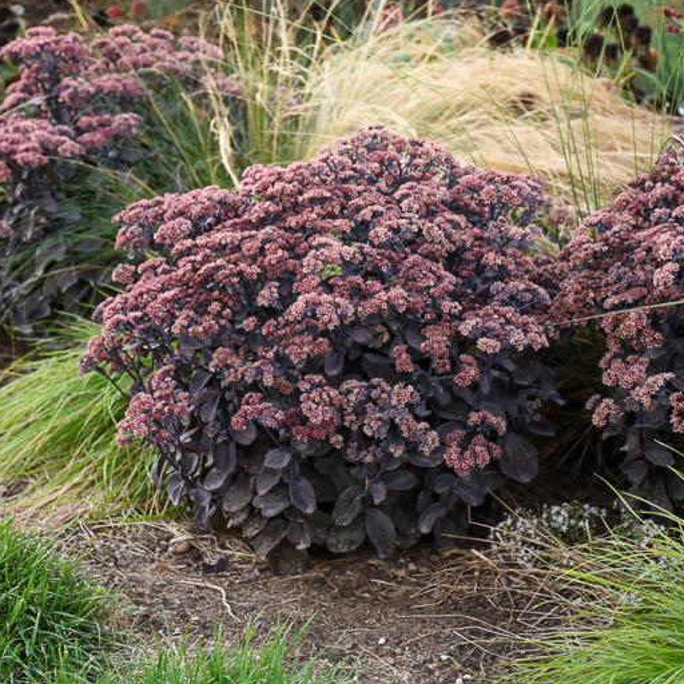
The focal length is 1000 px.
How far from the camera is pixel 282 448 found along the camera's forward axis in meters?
2.87

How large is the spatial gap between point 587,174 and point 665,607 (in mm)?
2503

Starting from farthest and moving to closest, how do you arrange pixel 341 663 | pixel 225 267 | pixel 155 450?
pixel 155 450 > pixel 225 267 > pixel 341 663

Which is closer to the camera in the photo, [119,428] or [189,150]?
[119,428]

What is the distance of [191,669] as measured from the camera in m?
2.35

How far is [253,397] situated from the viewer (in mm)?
2819

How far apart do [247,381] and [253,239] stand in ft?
1.41

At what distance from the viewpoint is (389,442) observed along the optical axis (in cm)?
283

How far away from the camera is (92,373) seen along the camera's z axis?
3.89m

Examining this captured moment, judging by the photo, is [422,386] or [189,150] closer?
[422,386]

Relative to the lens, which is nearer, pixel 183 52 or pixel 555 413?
pixel 555 413

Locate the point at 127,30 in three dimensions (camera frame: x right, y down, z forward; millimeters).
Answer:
(-1047, -1523, 4852)

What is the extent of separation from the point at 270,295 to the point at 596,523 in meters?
1.28

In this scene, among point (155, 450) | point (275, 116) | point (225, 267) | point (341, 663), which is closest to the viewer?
point (341, 663)

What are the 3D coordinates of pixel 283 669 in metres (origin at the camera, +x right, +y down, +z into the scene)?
(-0.15, 0.84, 2.57)

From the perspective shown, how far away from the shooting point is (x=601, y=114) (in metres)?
5.37

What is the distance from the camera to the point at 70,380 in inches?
156

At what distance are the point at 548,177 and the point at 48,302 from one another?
231cm

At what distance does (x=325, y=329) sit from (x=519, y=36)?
326 cm

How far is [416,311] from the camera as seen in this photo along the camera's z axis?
2.91 meters

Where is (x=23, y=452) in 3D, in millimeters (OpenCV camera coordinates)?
(-1216, 420, 3839)

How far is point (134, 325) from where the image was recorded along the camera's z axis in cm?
301

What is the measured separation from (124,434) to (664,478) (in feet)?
5.44
